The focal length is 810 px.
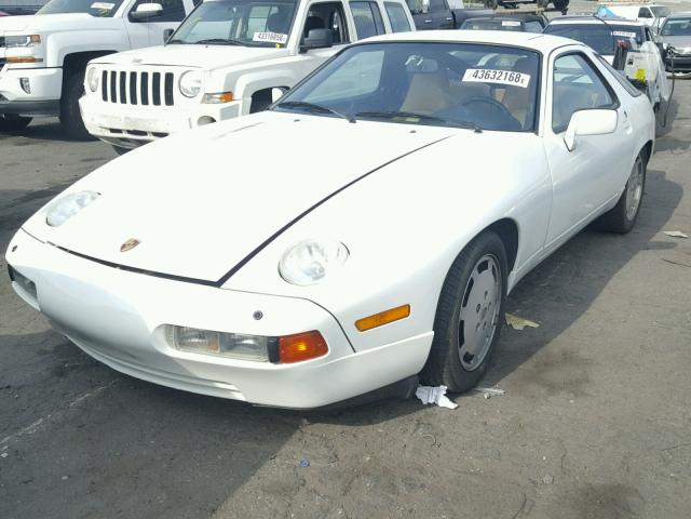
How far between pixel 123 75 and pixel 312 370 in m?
5.53

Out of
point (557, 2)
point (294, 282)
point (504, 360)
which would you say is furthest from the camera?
point (557, 2)

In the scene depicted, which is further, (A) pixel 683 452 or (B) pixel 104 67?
(B) pixel 104 67

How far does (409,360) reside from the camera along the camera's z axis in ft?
10.2

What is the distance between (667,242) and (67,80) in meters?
7.10

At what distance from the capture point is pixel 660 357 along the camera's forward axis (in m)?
3.94

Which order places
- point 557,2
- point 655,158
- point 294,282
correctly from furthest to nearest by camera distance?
1. point 557,2
2. point 655,158
3. point 294,282

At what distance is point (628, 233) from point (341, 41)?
3902 mm

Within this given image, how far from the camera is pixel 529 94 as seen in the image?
435 centimetres

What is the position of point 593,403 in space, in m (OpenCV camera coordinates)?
(1.06, 0.62, 3.47)

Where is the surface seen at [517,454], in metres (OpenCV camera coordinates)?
(0.65, 0.74, 3.07)

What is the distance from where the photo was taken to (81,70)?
32.2 ft

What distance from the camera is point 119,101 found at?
759cm

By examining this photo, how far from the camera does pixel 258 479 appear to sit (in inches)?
114

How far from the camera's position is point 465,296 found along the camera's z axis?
11.2 feet

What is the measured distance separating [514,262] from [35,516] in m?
2.36

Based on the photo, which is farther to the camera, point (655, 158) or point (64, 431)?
point (655, 158)

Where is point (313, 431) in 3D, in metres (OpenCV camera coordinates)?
(-0.13, 0.68, 3.21)

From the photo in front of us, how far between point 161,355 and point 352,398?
72 cm

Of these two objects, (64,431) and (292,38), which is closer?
(64,431)

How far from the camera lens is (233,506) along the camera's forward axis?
108 inches

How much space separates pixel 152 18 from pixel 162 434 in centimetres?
821

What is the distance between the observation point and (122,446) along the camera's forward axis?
3.10 metres
